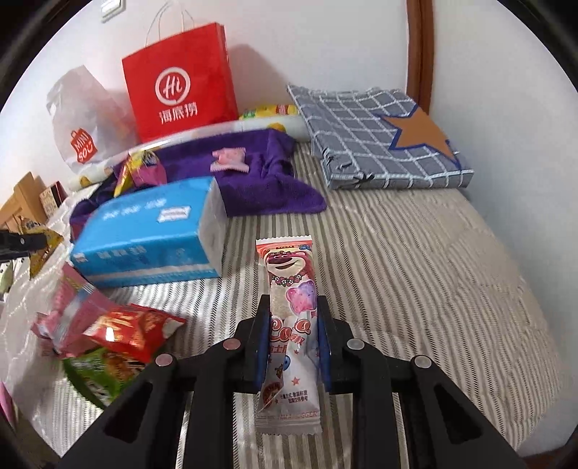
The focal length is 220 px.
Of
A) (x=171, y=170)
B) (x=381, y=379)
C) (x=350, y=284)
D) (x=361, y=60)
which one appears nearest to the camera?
(x=381, y=379)

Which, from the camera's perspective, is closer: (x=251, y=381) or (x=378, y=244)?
(x=251, y=381)

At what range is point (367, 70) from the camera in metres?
0.413

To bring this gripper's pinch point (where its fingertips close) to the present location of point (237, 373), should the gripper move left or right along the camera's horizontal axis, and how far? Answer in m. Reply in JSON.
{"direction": "left", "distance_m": 0.020}

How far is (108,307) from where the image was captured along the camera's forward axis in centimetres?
13.6

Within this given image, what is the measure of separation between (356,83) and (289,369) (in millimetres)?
608

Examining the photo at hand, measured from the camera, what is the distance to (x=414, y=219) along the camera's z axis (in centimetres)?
22.9

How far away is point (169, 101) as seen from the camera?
33.9 centimetres

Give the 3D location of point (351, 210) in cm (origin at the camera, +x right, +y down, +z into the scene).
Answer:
(6.5, -3.9, 24.2)

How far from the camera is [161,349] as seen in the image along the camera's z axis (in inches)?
5.20

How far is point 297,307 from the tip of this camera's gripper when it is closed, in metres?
0.026

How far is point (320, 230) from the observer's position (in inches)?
8.61

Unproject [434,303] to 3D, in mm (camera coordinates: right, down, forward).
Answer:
(116, 48, 153)

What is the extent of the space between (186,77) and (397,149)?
0.415m

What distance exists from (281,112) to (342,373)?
493 millimetres

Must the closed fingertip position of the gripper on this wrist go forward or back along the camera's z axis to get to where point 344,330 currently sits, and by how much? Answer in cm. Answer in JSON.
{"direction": "back", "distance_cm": 4.4}

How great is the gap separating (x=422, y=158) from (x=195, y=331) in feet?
1.194

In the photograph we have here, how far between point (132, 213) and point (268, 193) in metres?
0.135

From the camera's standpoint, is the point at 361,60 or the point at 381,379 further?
the point at 361,60

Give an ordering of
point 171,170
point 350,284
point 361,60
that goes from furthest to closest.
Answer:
1. point 361,60
2. point 171,170
3. point 350,284

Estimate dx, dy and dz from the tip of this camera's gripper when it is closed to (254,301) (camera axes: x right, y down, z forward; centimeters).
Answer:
(-3.1, 0.6, 3.5)

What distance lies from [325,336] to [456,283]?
162 millimetres

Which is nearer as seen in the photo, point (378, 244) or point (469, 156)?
point (378, 244)

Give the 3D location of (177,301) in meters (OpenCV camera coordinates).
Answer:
(-0.098, 0.047, 0.166)

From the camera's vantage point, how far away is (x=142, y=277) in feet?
0.548

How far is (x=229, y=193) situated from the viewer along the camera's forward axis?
0.717 ft

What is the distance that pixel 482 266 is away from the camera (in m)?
0.176
